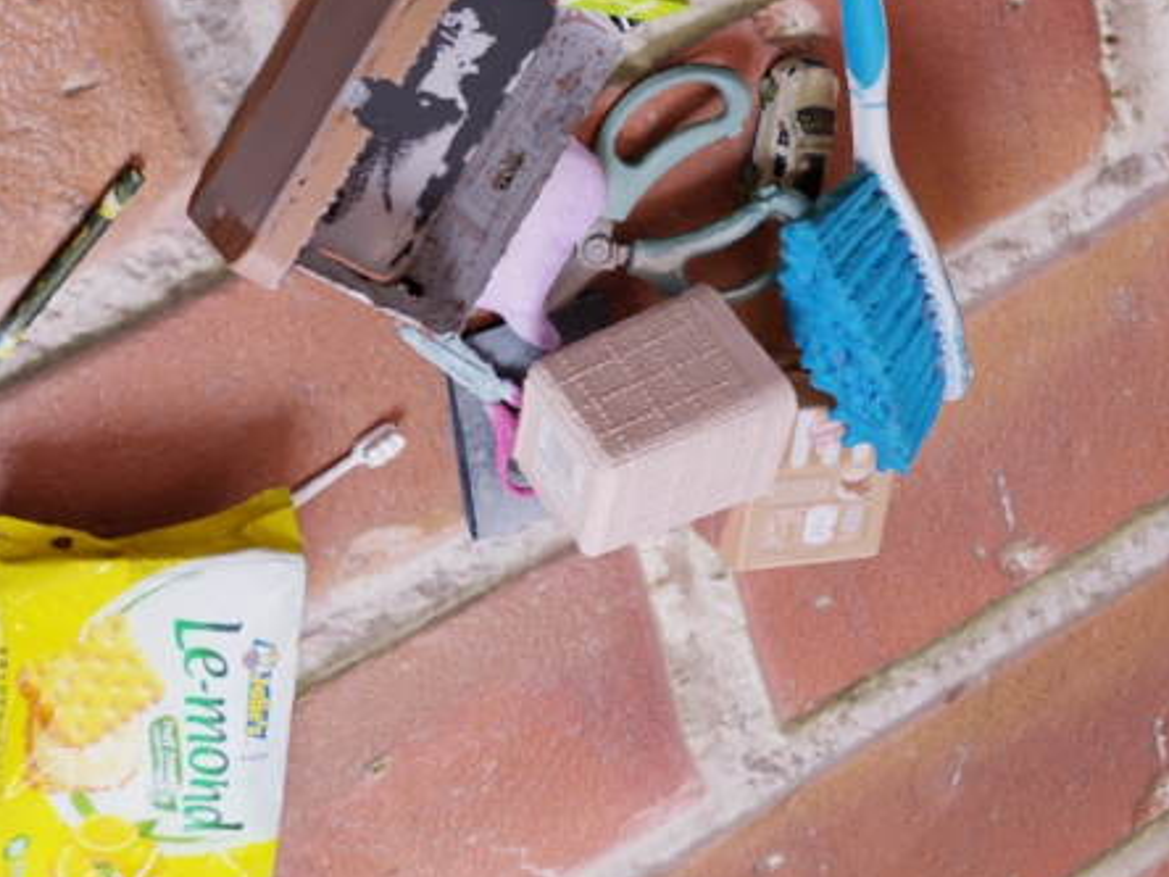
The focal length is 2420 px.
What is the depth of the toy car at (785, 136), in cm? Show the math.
Edge pixels: (790, 50), (763, 199)
Physical size ≈ 8.0 cm
Size in pixels = √((790 − 763)² + (199 − 50)²) = 151 px
Depth = focal length × physical size ÷ size in pixels = 2420 × 8.0 ÷ 151 = 128.2 cm
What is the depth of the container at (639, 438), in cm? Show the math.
Edge pixels: (528, 485), (782, 370)
Physical size ≈ 14.0 cm
Size in pixels = √((782 − 528)² + (485 − 370)²) = 279 px
Depth = focal length × physical size ÷ size in pixels = 2420 × 14.0 ÷ 279 = 121.4 cm
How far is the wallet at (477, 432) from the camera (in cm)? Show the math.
Edge pixels: (560, 308), (483, 539)
Physical size ≈ 12.9 cm
Size in pixels = √((560 − 483)² + (539 − 308)²) = 243 px
Depth = focal length × physical size ÷ size in pixels = 2420 × 12.9 ÷ 243 = 128.5 cm
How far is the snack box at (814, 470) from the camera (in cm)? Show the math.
Edge pixels: (796, 370), (796, 567)
Physical size ≈ 10.8 cm
Size in pixels = 567 − 370 = 197 px
Depth = focal length × physical size ÷ size in pixels = 2420 × 10.8 ÷ 197 = 132.7 cm
